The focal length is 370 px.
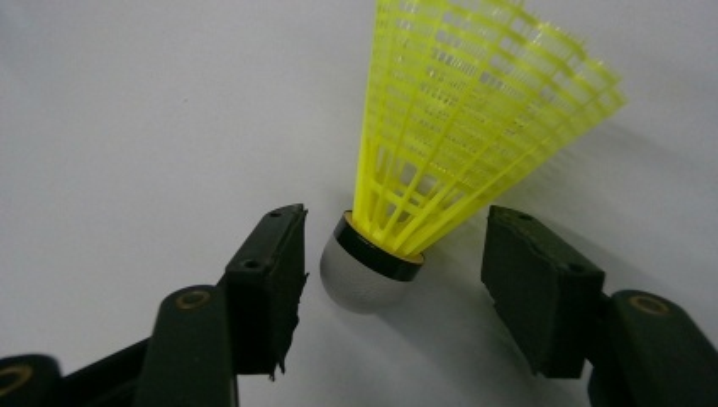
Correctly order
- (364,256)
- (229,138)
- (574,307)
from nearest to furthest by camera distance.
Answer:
(574,307) < (364,256) < (229,138)

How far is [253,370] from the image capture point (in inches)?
2.76

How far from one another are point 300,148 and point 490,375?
96 mm

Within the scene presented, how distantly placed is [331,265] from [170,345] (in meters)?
0.046

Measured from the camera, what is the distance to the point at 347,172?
0.128 meters

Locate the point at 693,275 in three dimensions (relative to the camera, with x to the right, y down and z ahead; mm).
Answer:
(86, 19, 94)

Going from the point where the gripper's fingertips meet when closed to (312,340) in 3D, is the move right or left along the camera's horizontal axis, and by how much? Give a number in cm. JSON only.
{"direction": "left", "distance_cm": 2.4}

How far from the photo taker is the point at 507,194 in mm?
113

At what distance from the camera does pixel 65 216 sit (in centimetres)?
16.0

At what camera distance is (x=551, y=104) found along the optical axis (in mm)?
70

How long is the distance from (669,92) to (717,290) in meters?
0.056

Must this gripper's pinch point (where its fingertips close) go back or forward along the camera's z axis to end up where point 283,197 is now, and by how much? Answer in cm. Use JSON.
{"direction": "forward", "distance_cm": 2.1}

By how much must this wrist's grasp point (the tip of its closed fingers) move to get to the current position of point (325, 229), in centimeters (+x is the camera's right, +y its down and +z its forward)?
(-2.0, 0.3, 1.3)

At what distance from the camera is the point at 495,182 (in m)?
0.083

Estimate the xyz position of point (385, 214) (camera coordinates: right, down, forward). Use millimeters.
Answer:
(7, 3, 96)

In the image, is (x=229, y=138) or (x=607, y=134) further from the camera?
(x=229, y=138)

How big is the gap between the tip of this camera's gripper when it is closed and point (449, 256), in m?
0.022

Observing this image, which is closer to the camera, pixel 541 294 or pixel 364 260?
pixel 541 294

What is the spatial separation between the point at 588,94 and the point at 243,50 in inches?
5.20

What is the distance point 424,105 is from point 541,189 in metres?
0.054

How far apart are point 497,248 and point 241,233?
0.294 ft

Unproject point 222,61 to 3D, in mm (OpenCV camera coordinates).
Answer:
(-58, -60, 155)

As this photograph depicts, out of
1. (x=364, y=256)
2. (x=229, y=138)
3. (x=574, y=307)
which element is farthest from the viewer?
(x=229, y=138)

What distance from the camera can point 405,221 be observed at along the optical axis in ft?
0.304

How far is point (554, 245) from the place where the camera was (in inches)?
2.87

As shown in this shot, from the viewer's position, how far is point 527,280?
0.242 ft

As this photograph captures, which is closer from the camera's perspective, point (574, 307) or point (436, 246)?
point (574, 307)
